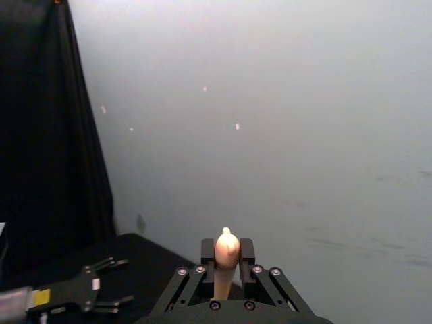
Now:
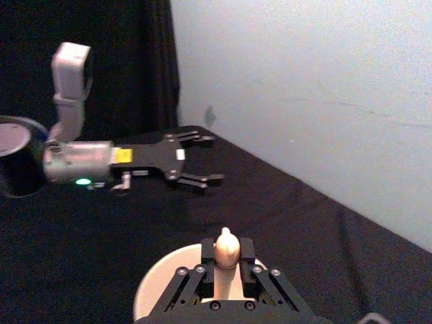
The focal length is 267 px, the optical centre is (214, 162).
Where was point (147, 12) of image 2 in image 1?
[76, 141]
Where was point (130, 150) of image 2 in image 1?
[48, 291]
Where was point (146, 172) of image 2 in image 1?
[63, 308]
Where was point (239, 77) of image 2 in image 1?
[158, 191]
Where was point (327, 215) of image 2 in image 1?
hidden
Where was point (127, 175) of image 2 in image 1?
[45, 316]
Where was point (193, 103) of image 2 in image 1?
[126, 212]
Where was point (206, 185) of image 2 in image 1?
[118, 310]
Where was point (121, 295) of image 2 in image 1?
out of view
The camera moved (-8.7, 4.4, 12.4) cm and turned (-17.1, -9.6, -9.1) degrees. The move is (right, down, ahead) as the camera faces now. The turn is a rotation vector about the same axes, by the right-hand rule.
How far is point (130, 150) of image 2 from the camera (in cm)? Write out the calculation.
Same point in image 1: (48, 291)
Lens distortion: small
Corrected for the turn = (48, 291) rotated by (17.1, 9.6, 9.1) degrees = (105, 177)
Shift in y = 177 - 150 = 27 px
Pixels from centre = 177 - 162 = 15 px
Depth = (focal length * move down - pixels from centre * move ahead) / shift = (267 * 4.4 - 15 * 12.4) / 27 = (1174.8 - 186) / 27 = 988.8 / 27 = 36.6 cm
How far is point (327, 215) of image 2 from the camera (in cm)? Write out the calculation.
Same point in image 1: hidden, so can't triangulate
Estimated depth ≈ 45.4 cm
